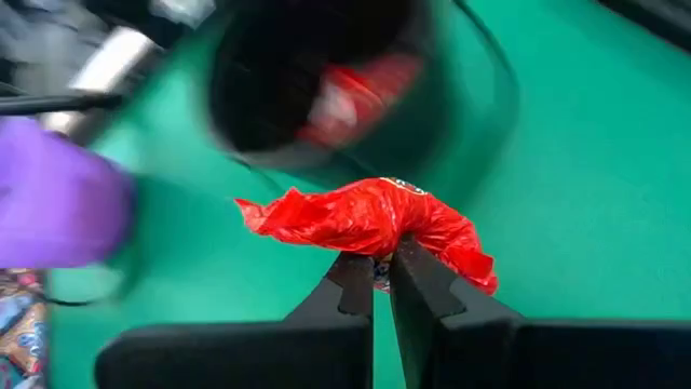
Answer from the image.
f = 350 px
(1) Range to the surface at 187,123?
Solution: 0.468 meters
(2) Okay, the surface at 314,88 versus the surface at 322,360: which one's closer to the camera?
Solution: the surface at 322,360
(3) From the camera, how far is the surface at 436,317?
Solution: 0.061 meters
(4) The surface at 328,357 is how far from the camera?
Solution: 0.035 meters
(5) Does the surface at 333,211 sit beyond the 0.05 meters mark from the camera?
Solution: yes
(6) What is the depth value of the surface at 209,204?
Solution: 0.404 meters
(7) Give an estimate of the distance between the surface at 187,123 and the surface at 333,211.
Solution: 0.438 meters
